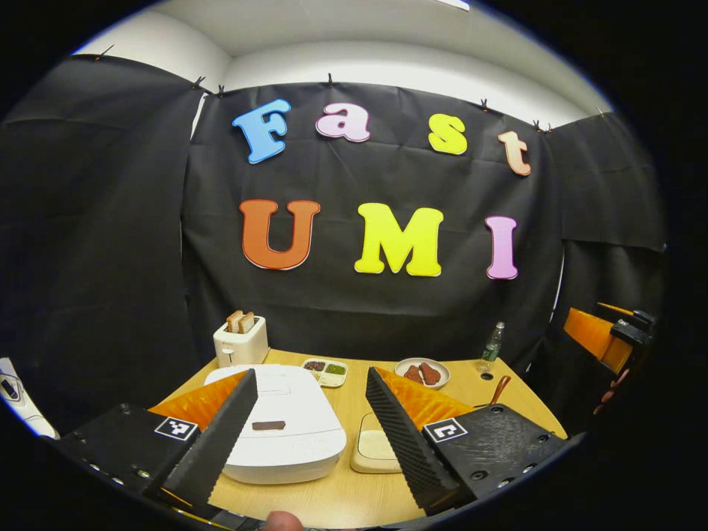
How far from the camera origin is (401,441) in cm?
7.5

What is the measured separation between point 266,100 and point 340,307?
3.495ft

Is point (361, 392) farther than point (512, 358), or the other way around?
point (512, 358)

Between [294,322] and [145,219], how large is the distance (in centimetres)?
71.3

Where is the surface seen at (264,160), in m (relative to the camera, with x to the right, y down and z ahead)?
(-0.337, -0.474, 0.812)

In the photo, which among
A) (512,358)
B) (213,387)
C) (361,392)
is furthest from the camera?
(512,358)

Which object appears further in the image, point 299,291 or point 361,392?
point 299,291

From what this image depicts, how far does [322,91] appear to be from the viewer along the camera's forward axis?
2.614ft

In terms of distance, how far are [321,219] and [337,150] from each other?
325 millimetres

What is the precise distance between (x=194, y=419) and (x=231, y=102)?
124.0 centimetres

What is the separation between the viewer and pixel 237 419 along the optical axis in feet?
0.278

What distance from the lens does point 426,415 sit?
8.4 centimetres

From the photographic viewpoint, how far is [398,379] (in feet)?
0.418

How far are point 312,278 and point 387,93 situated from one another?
0.993m

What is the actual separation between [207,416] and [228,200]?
92.6 cm

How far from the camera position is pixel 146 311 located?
0.594 meters

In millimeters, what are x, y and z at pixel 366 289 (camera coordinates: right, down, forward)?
(48, 101, 883)

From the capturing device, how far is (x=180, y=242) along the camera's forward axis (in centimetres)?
74.6

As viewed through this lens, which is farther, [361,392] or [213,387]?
[361,392]

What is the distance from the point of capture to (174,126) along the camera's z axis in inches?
23.28

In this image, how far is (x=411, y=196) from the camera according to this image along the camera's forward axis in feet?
2.835

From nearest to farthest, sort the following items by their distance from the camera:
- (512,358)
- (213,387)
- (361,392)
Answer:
1. (213,387)
2. (361,392)
3. (512,358)

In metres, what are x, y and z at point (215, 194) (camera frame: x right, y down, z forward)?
(-0.537, -0.326, 0.791)
